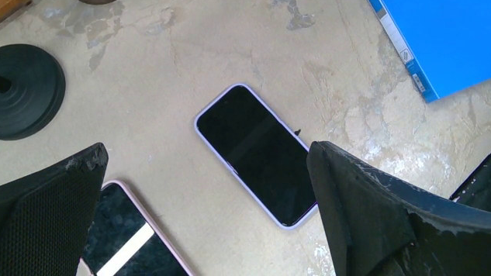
If the centre marker had to be moved to sit on the pink-cased phone at pixel (120, 183), should the marker go left or right? Answer: left
If this photo were printed mirror-reversed across a two-page spread, which page would the pink-cased phone at pixel (120, 183) be on, left or right? Answer: right
